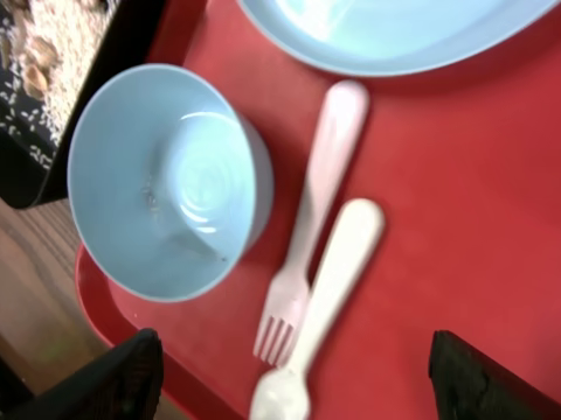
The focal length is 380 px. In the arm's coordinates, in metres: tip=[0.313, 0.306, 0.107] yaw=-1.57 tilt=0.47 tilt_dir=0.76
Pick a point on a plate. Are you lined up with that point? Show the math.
Plate: pixel (373, 39)
Going straight down, the gripper lands at: (366, 258)
Gap right in the picture ≈ 0.000 m
Gap up in the picture ≈ 0.112 m
Picture right, in the arm's axes = (cos(yaw), sin(yaw)) = (cos(-1.57), sin(-1.57)) = (0.001, -1.000)
Picture up, in the arm's axes = (-sin(yaw), cos(yaw)) = (1.000, 0.001)
Move = gap right · picture right + gap up · picture up = 0.000 · (0.001, -1.000) + 0.112 · (1.000, 0.001) = (0.112, 0.000) m
Target = tip + move = (0.313, 0.306) + (0.112, 0.000) = (0.425, 0.306) m
Length of the move = √(0.112² + 0.000²) = 0.112 m
Lined up (within 0.02 m)? 0.112 ≥ 0.02, so no
